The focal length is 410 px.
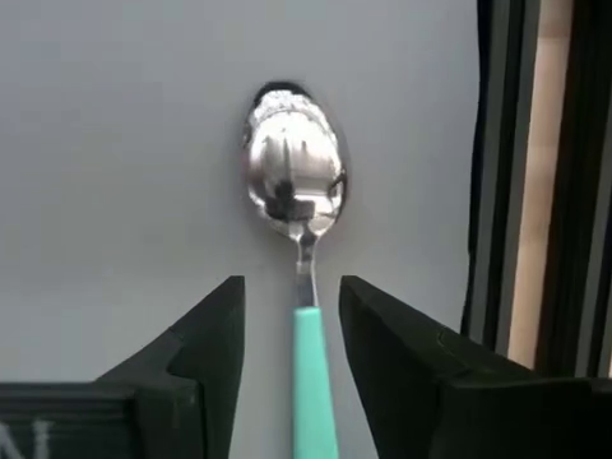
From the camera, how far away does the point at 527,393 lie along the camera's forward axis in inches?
1.96

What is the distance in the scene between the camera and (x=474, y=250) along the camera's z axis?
0.19m

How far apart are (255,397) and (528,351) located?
0.13 metres

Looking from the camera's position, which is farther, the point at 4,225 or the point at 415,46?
the point at 415,46

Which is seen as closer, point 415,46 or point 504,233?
point 415,46

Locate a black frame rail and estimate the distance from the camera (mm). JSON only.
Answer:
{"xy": [508, 179], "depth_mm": 184}

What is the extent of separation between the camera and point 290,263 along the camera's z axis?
17.0 cm

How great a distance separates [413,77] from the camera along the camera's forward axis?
6.63 inches

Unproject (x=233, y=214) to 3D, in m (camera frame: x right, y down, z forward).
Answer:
(-0.029, -0.006, 0.160)

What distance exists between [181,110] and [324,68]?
0.06m

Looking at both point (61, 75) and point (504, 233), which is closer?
point (61, 75)

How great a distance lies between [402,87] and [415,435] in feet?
0.44

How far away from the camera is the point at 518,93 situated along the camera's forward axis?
177mm

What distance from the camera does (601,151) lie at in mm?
191

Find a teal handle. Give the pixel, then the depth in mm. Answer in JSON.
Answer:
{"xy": [311, 375], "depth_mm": 170}

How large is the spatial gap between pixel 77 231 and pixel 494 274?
0.574 ft

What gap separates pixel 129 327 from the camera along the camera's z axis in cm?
15.6

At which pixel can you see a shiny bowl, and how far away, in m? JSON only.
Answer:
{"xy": [296, 156], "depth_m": 0.157}

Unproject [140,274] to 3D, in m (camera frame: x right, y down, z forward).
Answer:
(-0.064, 0.018, 0.154)

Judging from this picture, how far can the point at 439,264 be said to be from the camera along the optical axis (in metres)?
0.19
